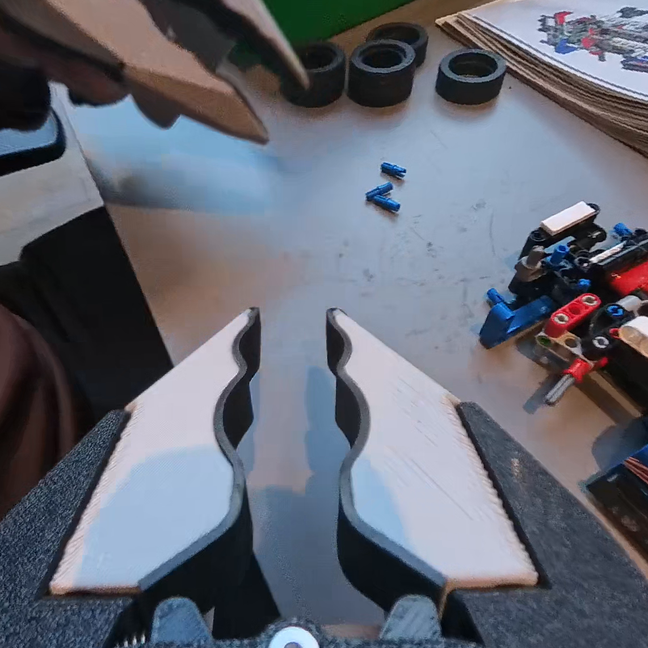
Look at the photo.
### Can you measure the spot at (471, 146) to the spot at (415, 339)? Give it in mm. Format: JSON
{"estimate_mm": 147}

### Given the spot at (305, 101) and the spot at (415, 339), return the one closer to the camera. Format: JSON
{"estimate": "spot at (415, 339)"}

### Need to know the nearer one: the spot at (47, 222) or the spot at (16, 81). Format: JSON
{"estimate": "spot at (16, 81)"}

